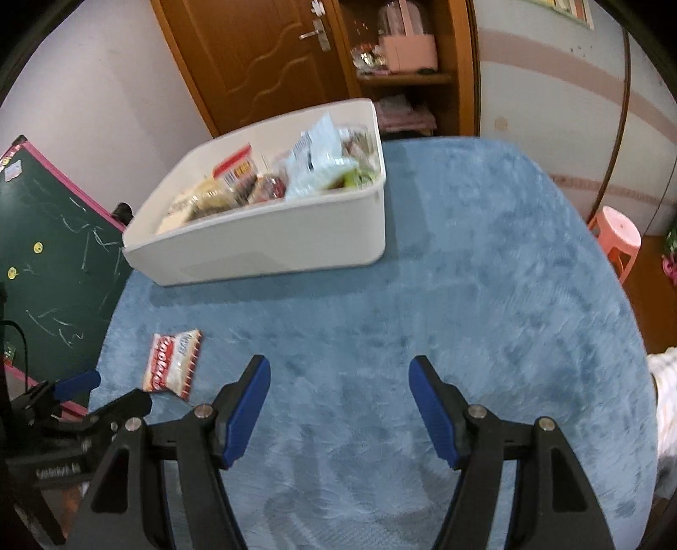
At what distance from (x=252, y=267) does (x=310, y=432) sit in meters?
0.157

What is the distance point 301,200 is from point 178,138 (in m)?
1.349

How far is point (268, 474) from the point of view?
14.6 centimetres

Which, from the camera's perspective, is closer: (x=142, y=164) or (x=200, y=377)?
(x=200, y=377)

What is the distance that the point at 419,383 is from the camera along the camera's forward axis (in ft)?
0.332

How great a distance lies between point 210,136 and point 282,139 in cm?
133.9

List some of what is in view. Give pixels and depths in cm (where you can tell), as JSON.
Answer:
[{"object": "bin", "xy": [271, 246], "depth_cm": 20.9}, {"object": "wooden door", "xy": [262, 55]}, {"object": "packet", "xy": [174, 366], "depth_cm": 19.4}, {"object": "pink stool", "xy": [618, 237]}]

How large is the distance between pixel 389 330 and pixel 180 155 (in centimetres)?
138.9

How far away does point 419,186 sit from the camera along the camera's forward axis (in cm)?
28.0

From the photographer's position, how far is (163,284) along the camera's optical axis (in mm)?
279

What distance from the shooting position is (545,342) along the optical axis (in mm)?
151

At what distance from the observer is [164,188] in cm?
29.9

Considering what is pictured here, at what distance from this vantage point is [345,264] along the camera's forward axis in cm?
22.8

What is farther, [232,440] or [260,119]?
[260,119]

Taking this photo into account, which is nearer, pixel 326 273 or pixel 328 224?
pixel 328 224

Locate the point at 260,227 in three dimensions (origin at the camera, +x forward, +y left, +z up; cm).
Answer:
(18.8, 6.0, 4.9)

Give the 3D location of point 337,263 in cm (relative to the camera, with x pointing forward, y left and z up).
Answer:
(22.7, 0.2, 2.4)

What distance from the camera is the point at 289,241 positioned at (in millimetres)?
203
